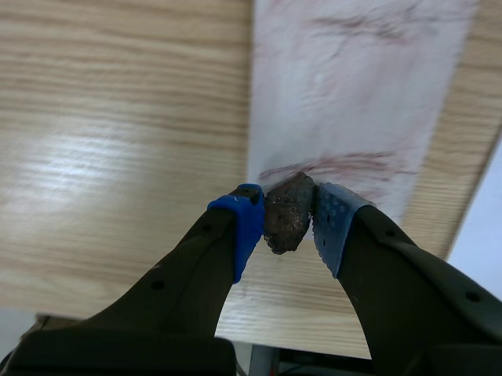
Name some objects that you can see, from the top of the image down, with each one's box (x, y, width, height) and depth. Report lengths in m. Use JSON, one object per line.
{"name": "white paper sheet", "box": [248, 0, 229, 222], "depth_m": 0.099}
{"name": "white paper sheet", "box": [448, 135, 54, 166], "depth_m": 0.135}

